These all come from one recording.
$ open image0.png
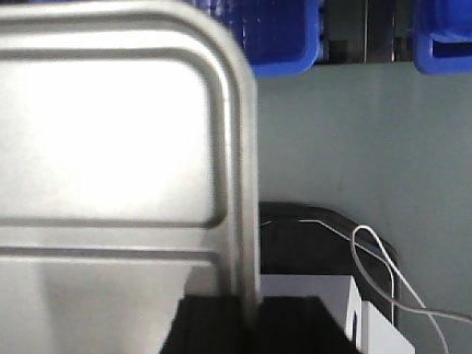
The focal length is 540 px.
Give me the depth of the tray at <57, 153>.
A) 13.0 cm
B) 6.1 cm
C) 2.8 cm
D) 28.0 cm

A)

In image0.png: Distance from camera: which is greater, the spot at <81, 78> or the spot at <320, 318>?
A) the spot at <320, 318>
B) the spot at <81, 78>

B)

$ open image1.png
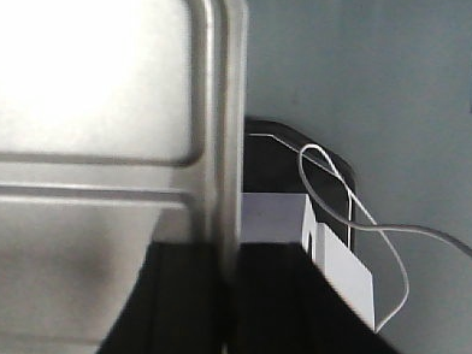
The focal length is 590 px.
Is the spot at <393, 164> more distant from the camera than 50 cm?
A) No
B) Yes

B)

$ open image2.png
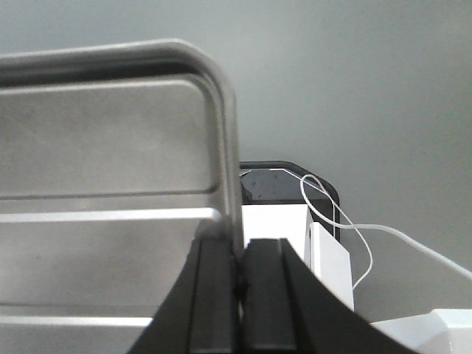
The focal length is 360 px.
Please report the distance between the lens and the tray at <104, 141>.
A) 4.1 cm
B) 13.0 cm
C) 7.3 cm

B)

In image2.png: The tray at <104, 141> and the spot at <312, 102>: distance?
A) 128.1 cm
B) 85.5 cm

B)

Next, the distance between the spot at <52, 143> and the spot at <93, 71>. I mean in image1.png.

1.7 cm

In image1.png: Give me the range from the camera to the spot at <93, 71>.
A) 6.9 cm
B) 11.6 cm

B)

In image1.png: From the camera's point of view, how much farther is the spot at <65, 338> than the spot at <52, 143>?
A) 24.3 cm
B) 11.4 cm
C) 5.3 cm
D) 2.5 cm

D)

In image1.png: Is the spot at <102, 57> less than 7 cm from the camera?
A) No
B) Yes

A)

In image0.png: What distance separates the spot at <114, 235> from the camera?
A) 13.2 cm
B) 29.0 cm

A)

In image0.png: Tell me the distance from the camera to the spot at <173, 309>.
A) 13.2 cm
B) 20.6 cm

A)

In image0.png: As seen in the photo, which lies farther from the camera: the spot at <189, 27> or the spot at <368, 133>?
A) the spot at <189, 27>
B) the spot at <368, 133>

B)

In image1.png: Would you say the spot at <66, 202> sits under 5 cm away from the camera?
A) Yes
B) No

B)

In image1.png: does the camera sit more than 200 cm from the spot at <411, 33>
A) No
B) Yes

A)

